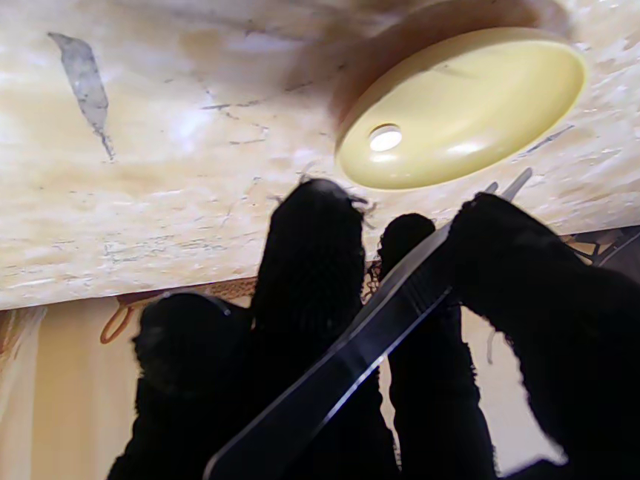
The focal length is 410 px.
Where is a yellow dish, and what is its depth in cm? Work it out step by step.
Location: (474, 97)
Endpoints: (336, 157), (580, 56)
Size in the image = √((580 - 336)² + (157 - 56)²) = 264 px
Actual size ≈ 9.5 cm
Depth = focal length · actual size / size in the image = 410 · 9.5 / 264 = 14.8 cm
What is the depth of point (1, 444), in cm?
28.1
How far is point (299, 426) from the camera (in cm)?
7.8
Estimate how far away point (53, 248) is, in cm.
23.1
